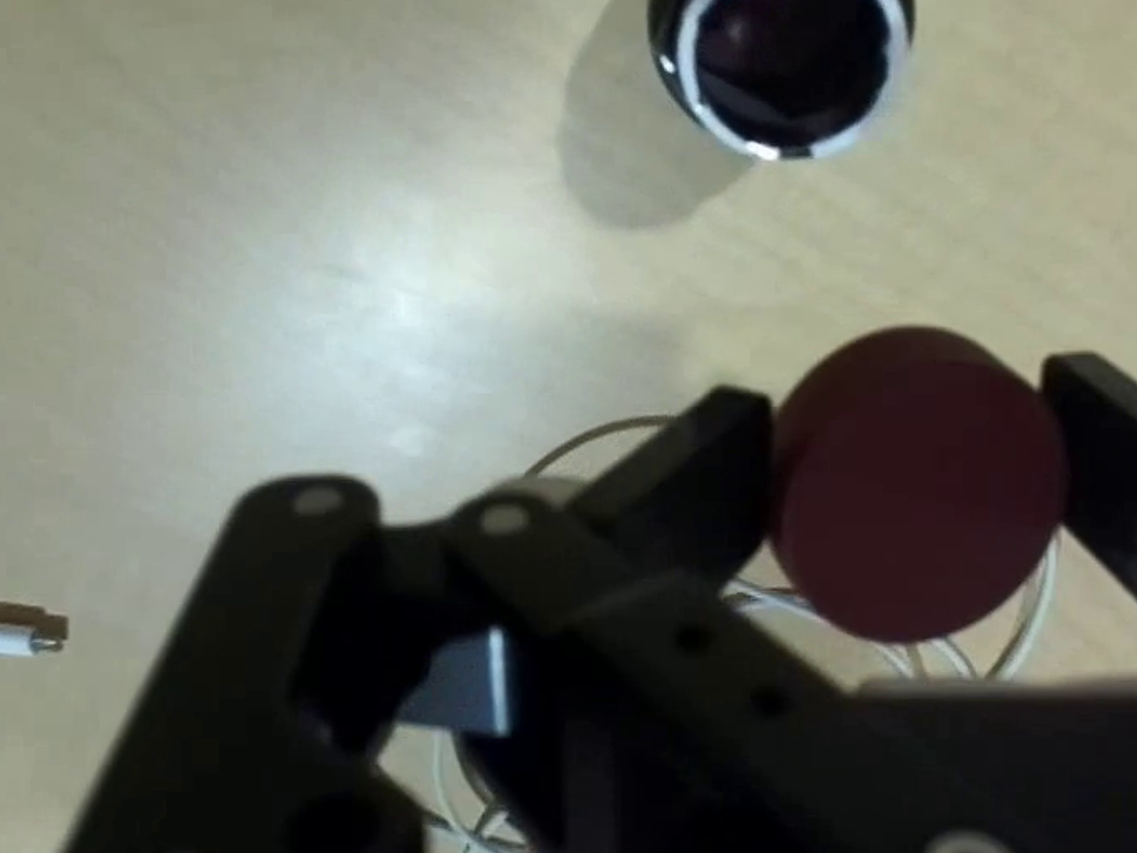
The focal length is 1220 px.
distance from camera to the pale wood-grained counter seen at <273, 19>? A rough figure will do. roughly 28 centimeters
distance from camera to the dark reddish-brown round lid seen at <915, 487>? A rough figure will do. roughly 16 centimeters
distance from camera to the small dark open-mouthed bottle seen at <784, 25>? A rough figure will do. roughly 20 centimeters
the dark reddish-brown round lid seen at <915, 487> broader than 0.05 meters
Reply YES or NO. NO
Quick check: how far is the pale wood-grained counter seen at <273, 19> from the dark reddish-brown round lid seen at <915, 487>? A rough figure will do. roughly 20 centimeters
